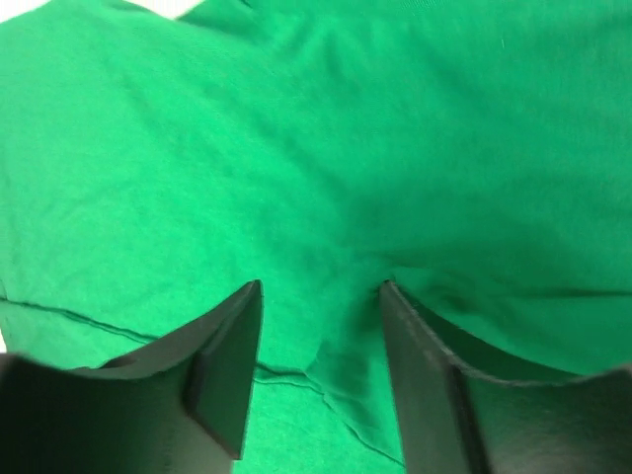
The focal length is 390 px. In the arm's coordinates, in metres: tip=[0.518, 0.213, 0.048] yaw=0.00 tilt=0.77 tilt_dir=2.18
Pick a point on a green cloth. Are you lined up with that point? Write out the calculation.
Green cloth: pixel (323, 150)
Spot straight below the gripper: (353, 267)
Gap right in the picture: about -0.014 m
Gap up in the picture: about 0.051 m
Picture right, in the arm's axes = (cos(yaw), sin(yaw)) = (cos(0.00), sin(0.00)) = (1.000, 0.000)
Picture up, in the arm's axes = (-sin(yaw), cos(yaw)) = (0.000, 1.000)
Move = gap right * picture right + gap up * picture up = -0.014 * (1.000, 0.000) + 0.051 * (0.000, 1.000) = (-0.014, 0.051) m
New position = tip + move = (0.518, 0.213) + (-0.014, 0.051) = (0.504, 0.264) m
Length of the move = sqrt((-0.014)^2 + 0.051^2) = 0.053 m
Lined up (within 0.02 m)? 0.053 >= 0.02, so no
